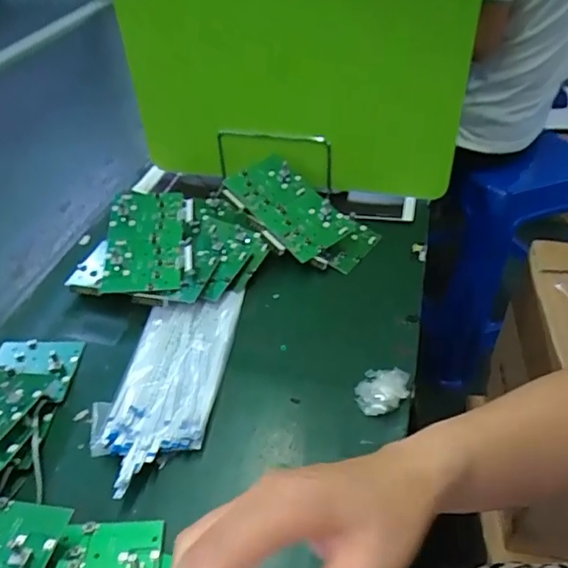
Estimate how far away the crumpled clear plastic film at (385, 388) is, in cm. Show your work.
Endpoints: (354, 391), (410, 391)
True span ≈ 4.7 cm
Span in the image = 410 − 354 = 56 px
Focal length ≈ 530 px
Depth = focal length × true span / span in the image = 530 × 4.7 / 56 = 44.5 cm
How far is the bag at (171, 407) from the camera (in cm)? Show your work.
Endpoints: (178, 304), (119, 498)
True span ≈ 18.3 cm
Span in the image = √((178 − 119)² + (498 − 304)²) = 203 px
Depth = focal length × true span / span in the image = 530 × 18.3 / 203 = 47.8 cm
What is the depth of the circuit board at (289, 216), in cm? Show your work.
Endpoints: (245, 169), (330, 247)
True span ≈ 13.6 cm
Span in the image = √((330 − 245)² + (247 − 169)²) = 115 px
Depth = focal length × true span / span in the image = 530 × 13.6 / 115 = 62.7 cm
